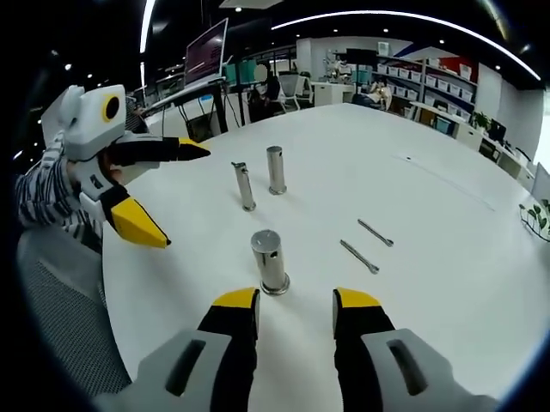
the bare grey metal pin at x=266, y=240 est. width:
1.8 centimeters
